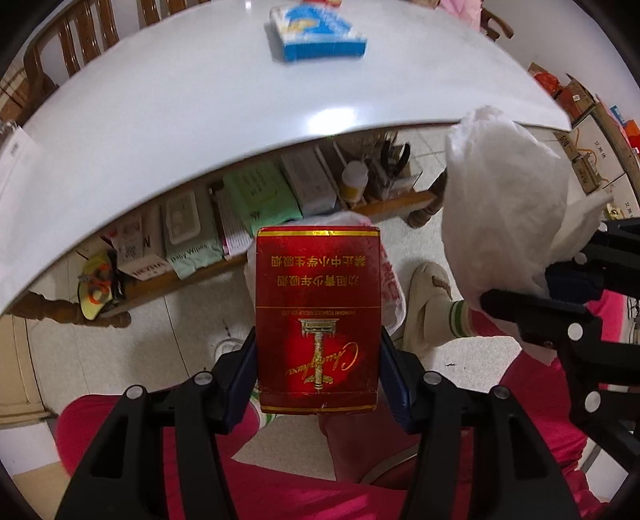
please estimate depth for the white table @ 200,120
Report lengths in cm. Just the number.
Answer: 11.9
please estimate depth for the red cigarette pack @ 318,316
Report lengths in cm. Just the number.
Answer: 10.2
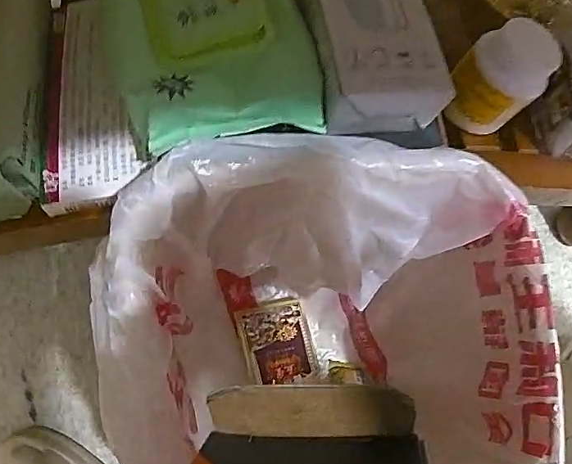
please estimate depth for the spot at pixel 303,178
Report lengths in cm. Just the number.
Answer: 24.8
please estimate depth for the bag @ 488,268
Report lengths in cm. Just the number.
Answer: 29.6
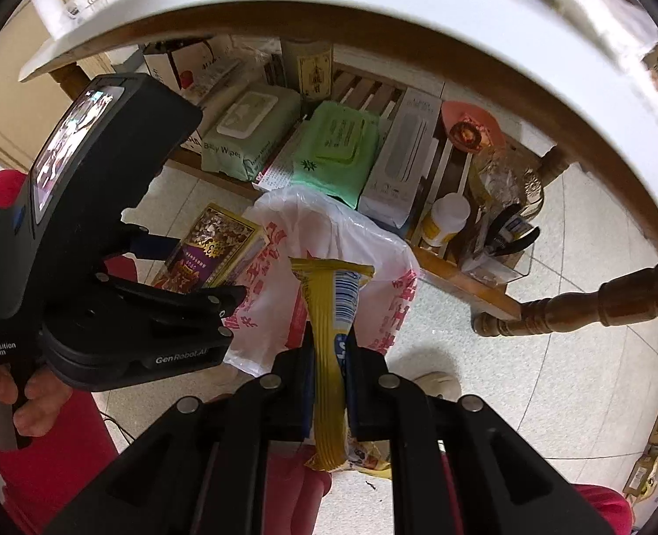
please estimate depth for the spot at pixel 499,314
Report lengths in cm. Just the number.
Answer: 37.4
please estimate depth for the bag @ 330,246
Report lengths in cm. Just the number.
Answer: 40.1
